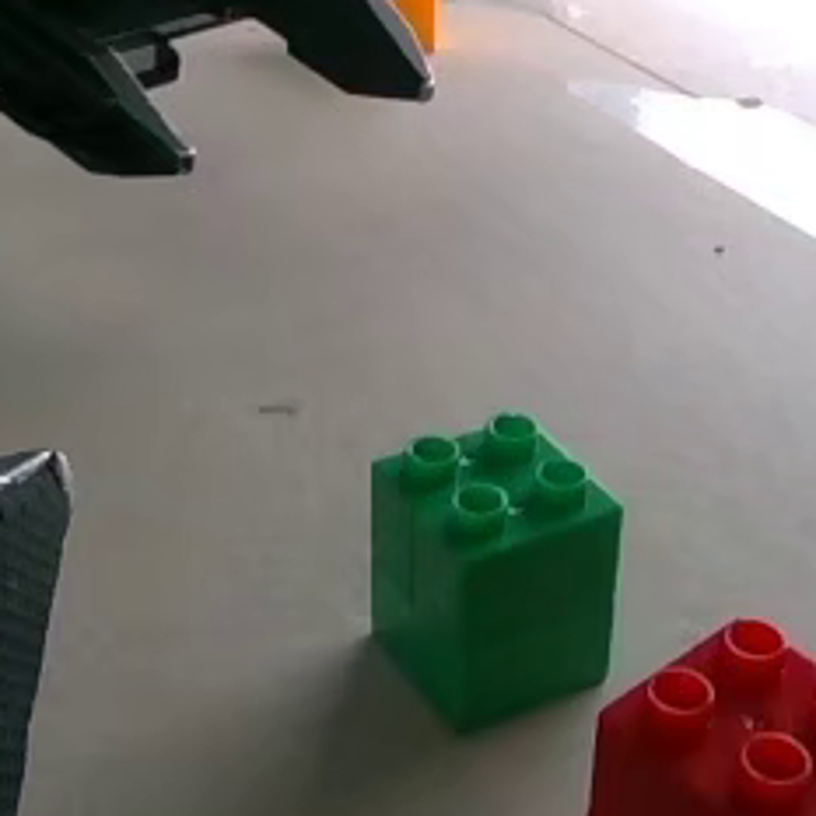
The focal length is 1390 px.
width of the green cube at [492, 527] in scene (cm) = 4.2
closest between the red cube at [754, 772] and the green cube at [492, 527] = red cube
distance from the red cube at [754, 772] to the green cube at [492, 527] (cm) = 6.3
